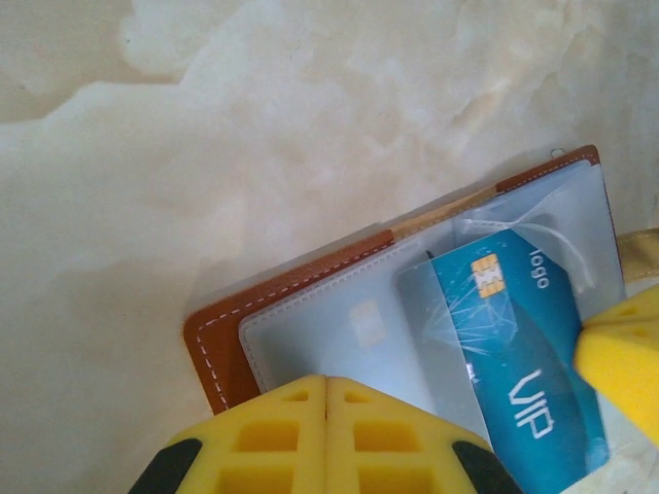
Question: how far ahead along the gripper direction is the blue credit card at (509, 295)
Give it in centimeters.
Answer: 2.9 centimeters from the fingertips.

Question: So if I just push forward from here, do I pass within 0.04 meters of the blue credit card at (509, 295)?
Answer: Nope

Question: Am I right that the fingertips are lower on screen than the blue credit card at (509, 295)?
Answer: Yep.

